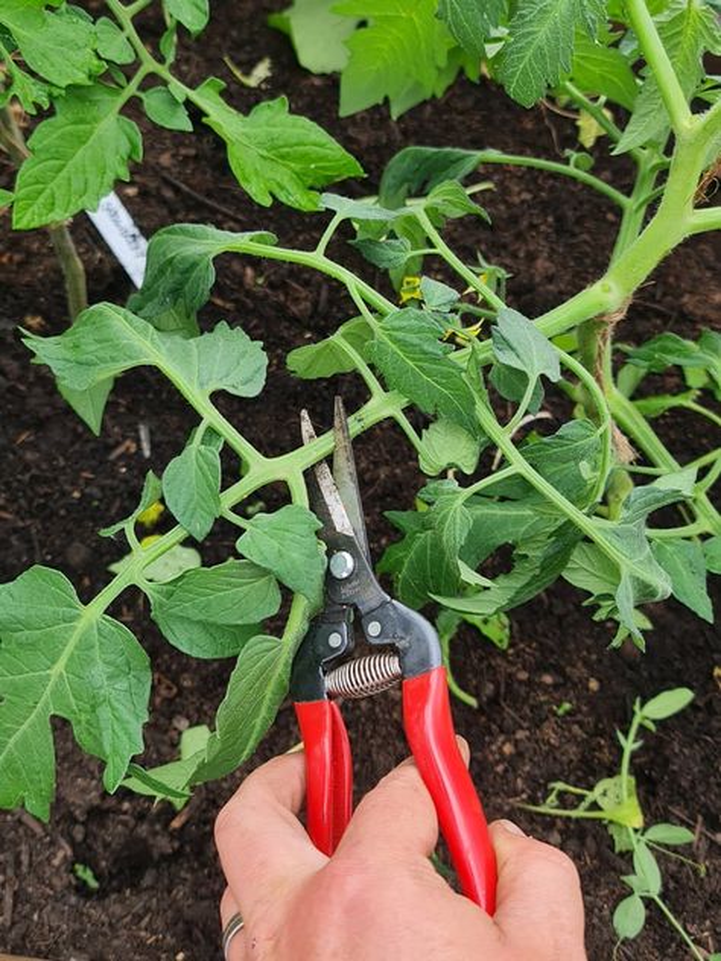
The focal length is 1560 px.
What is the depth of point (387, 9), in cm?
69.4
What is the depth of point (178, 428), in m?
0.788
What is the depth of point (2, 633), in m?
0.540
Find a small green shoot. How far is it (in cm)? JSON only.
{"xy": [632, 824], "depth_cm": 71.5}
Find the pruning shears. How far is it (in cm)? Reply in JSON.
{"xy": [373, 677], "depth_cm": 55.4}
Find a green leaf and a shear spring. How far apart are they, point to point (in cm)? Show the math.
Green leaf: at (148, 347), depth ≈ 56.8 cm
Shear spring: at (364, 675), depth ≈ 55.4 cm
Gap across the image ≈ 14.2 cm
Depth gap = 56.8 - 55.4 = 1.4 cm
Distance = sqrt(gap across the image^2 + depth gap^2) = sqrt(14.2^2 + 1.4^2) = 14.3 cm
